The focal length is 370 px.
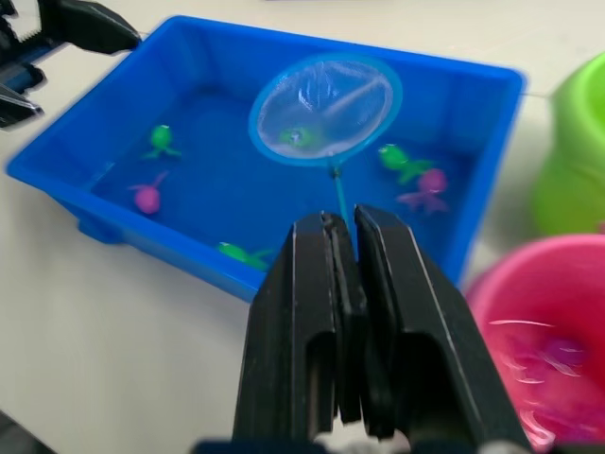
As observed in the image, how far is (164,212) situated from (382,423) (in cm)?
27.0

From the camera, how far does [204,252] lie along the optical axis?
0.688 ft

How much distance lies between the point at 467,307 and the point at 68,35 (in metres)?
0.305

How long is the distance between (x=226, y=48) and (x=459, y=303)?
12.52 inches

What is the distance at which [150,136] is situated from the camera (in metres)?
0.342

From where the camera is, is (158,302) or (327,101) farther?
(158,302)

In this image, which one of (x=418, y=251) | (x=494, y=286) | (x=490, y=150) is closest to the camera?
(x=418, y=251)

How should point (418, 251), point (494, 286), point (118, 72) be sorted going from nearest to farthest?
point (418, 251) < point (494, 286) < point (118, 72)

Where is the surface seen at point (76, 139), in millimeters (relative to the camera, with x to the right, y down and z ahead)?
(-183, -68, 296)

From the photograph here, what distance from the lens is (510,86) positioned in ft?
0.763

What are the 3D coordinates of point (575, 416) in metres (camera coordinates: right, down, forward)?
(0.133, 0.094, 0.179)

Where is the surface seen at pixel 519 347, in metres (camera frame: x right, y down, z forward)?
(0.116, 0.066, 0.196)

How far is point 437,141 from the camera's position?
28.0 cm

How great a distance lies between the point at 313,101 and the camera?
191mm

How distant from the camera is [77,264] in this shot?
0.962 ft

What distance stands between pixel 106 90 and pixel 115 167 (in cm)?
6.6

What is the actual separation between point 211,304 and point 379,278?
214 millimetres

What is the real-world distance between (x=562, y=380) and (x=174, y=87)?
37.5 centimetres

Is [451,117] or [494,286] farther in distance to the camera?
[451,117]

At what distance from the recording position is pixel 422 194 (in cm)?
26.4

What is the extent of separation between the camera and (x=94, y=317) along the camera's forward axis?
0.268 metres

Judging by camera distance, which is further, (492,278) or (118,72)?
(118,72)

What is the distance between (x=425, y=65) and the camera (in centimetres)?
24.8
